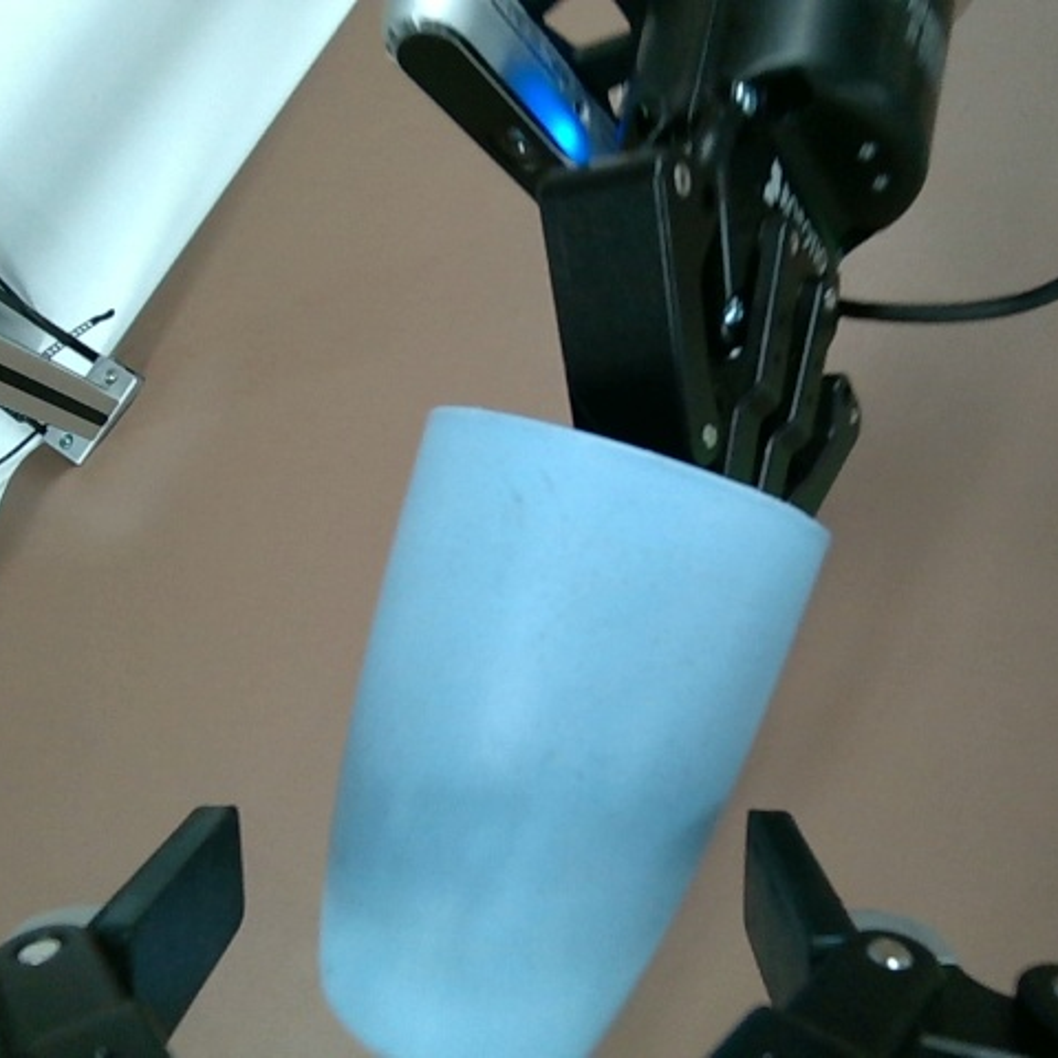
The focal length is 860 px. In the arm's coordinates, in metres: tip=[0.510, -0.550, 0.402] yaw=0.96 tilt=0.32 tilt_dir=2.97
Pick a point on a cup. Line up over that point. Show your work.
Cup: at (565, 730)
Going straight down, the gripper lands at: (493, 861)
Error right in the image ≈ 0.014 m
Error up in the image ≈ 0.025 m
Image right, in the arm's axes = (cos(yaw), sin(yaw)) = (cos(0.96), sin(0.96)) = (0.574, 0.819)
Image up, in the arm's axes = (-sin(yaw), cos(yaw)) = (-0.819, 0.574)
Move = error right * image right + error up * image up = 0.014 * (0.574, 0.819) + 0.025 * (-0.819, 0.574) = (-0.012, 0.026) m
New position = tip + move = (0.510, -0.550) + (-0.012, 0.026) = (0.498, -0.524) m
Length of the move = sqrt((-0.012)^2 + 0.026^2) = 0.029 m
Lined up to begin with (within 0.02 m)? 0.029 >= 0.02, so no
